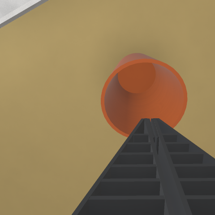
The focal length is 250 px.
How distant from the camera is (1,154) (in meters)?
0.349

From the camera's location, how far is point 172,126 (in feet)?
0.710

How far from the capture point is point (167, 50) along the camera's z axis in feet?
0.937

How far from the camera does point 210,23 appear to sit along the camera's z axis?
0.273m

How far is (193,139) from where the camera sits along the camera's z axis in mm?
327

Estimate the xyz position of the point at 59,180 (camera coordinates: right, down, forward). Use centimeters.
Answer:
(-7.0, 10.7, 36.1)

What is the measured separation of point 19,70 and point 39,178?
0.527ft

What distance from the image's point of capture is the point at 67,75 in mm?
302

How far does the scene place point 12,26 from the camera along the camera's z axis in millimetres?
284

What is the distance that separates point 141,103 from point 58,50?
0.116m

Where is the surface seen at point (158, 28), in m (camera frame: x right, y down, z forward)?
(0.058, -0.089, 0.277)

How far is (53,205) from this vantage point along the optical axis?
0.379 metres

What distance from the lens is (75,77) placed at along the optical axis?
0.303 m

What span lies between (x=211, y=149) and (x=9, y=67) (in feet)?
0.926

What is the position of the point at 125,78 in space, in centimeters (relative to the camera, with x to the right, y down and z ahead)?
(2.2, -3.5, 29.6)

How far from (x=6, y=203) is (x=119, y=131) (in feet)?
0.856
